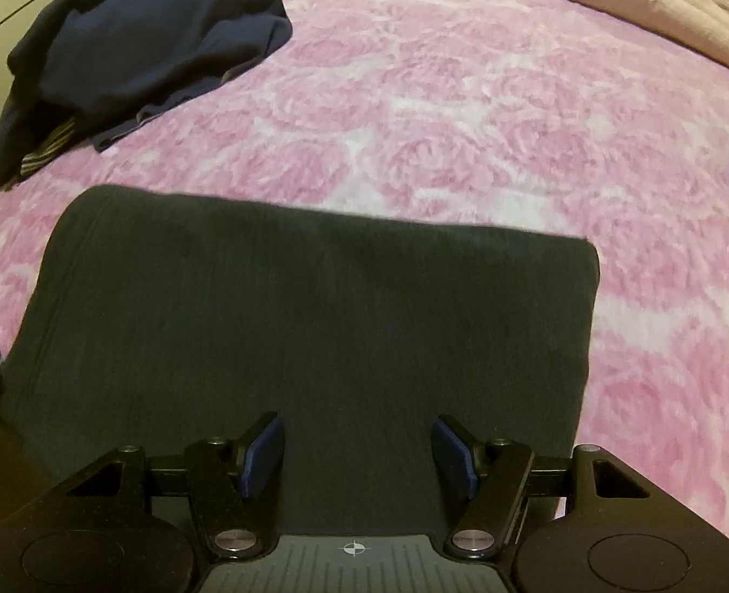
How far off is the point at (279, 67) from whoever took this picture? (in cm) No need to be exact.
Answer: 45
Which of these is closer to the viewer: the point at (92, 72) or the point at (626, 481)?
Answer: point at (626, 481)
Roughly how far is the point at (296, 84) from the point at (279, 67) in the actual scene? (in cm) No need to be exact.
Answer: 6
Give me the range from the camera to the point at (296, 84). (in cm) No need to be exact.
Answer: 42
Tell me the distance from the viewpoint to the point at (617, 171). (in cm) No need to be exact.
Answer: 32
Distance of the point at (465, 86) from the lens? (in cm) No need to be exact.
Answer: 40
